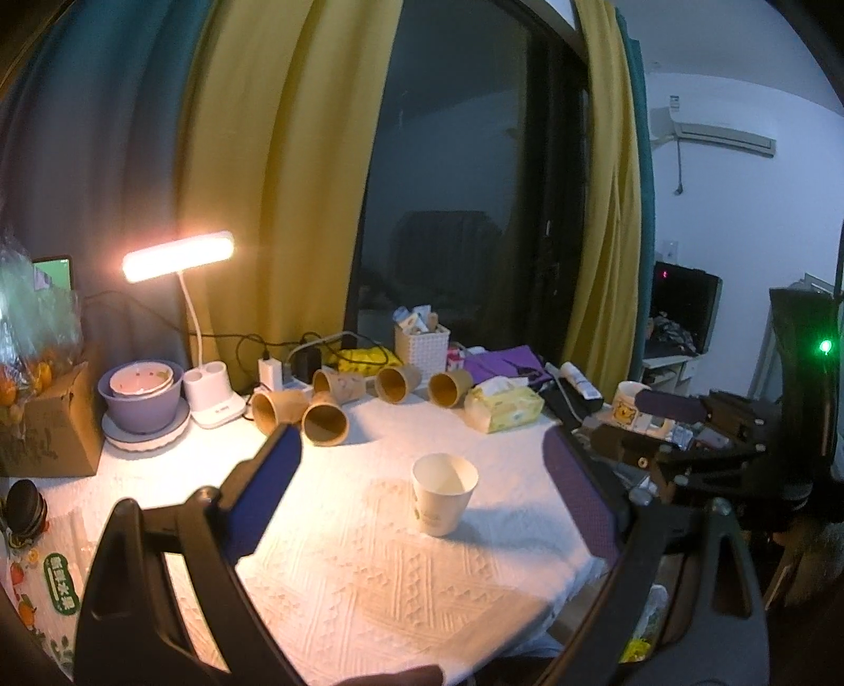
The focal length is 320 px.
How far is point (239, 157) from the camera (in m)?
0.419
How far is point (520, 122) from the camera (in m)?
1.073
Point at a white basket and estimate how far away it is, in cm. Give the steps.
Location: (426, 351)
Edges: (422, 333), (422, 386)
Apparent size = 386 − 333 = 53 px
True size ≈ 11.7 cm
Depth = focal length × true size ÷ apparent size = 320 × 11.7 ÷ 53 = 70.6 cm
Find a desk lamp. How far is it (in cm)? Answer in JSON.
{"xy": [212, 401], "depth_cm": 48.2}
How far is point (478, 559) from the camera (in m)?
0.291
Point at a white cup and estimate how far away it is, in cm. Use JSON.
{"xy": [443, 479], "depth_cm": 35.4}
